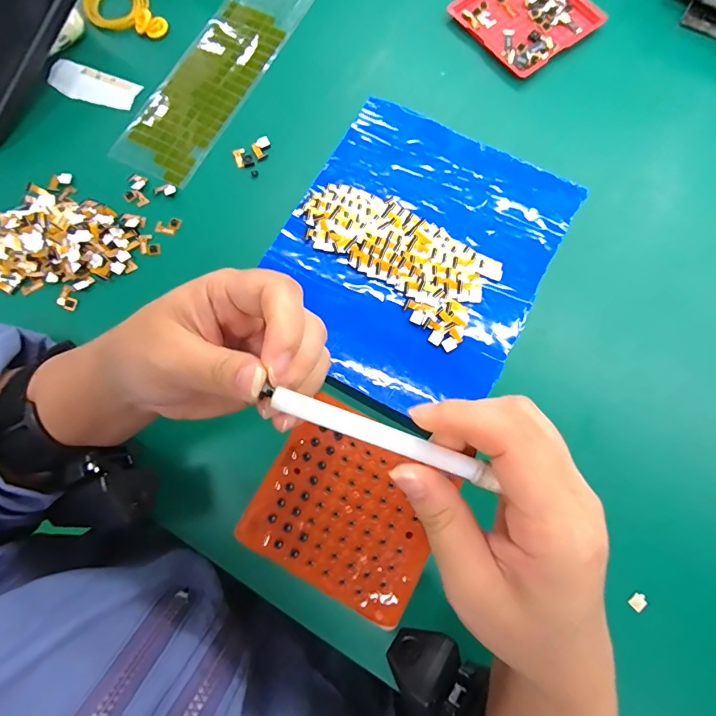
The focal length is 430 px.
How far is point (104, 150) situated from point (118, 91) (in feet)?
0.200

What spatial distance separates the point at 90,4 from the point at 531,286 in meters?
0.459

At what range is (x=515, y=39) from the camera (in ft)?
1.229

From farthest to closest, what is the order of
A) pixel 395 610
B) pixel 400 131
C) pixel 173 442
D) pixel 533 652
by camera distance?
1. pixel 400 131
2. pixel 173 442
3. pixel 395 610
4. pixel 533 652

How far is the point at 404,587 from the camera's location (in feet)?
0.676

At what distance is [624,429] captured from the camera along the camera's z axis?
0.289m

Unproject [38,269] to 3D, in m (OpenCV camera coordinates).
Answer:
(-0.241, -0.067, 0.323)

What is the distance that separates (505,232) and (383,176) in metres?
0.107

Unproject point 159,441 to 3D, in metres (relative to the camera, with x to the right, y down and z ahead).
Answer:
(-0.132, 0.055, 0.284)

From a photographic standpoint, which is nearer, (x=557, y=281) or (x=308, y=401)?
(x=308, y=401)

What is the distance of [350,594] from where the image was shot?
206 mm

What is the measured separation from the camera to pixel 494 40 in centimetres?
37.6

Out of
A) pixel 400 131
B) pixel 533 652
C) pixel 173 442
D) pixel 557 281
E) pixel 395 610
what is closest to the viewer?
pixel 533 652

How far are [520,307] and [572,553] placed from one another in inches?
8.28

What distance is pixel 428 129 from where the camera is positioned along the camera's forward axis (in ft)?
1.174

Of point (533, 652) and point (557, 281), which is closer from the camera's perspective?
point (533, 652)

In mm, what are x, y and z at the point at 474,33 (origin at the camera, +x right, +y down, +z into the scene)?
(103, -286, 378)

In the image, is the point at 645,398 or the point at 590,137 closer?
the point at 645,398

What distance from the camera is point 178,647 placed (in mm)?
218

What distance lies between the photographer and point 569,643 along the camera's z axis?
14.5cm

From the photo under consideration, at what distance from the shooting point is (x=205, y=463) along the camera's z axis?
0.960ft

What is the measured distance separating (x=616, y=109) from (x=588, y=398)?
0.801 ft

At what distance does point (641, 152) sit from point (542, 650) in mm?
367
